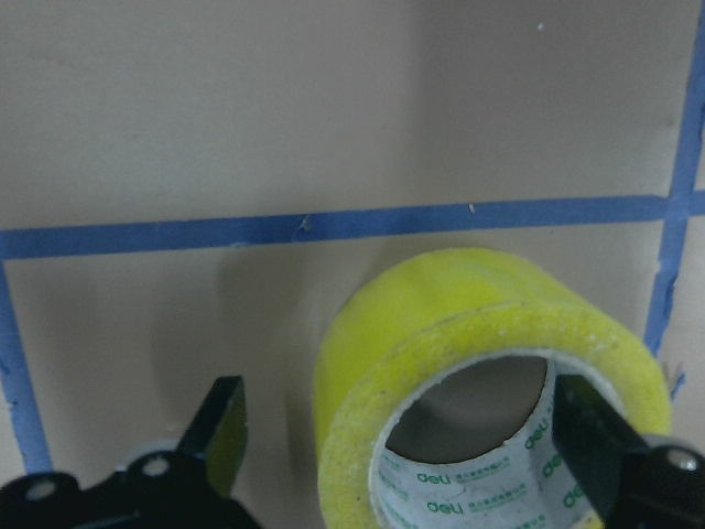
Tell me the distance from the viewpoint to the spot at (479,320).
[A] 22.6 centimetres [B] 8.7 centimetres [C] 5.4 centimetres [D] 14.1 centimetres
D

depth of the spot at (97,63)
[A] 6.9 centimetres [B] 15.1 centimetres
B

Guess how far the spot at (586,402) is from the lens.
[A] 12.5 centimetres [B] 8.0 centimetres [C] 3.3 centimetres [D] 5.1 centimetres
A

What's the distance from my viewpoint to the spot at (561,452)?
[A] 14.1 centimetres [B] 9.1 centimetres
A

